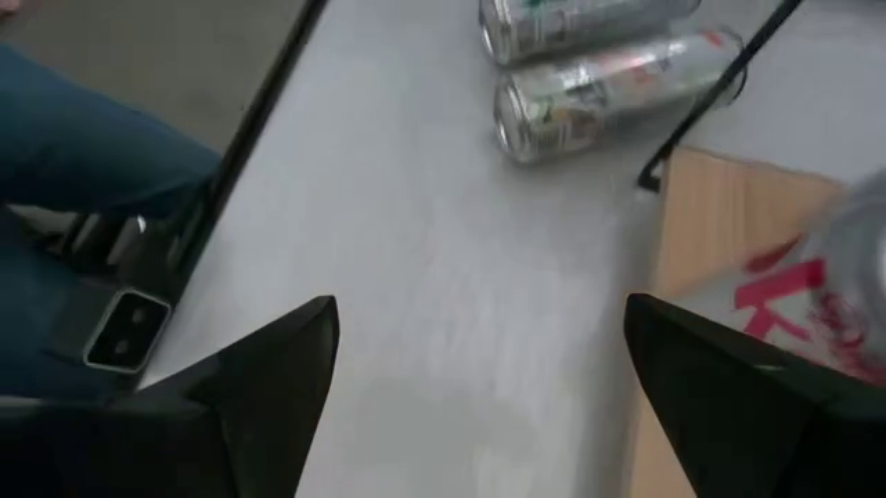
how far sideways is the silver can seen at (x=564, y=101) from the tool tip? right by 6.5 cm
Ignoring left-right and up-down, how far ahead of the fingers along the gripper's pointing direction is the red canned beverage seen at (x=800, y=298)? 4.0 cm
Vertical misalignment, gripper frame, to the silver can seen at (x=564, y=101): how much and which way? up by 4.5 cm
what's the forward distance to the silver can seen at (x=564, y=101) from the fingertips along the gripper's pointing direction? 19.0 cm
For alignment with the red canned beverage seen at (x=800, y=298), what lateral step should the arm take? right by 11.3 cm
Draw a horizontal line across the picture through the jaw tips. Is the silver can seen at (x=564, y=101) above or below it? above
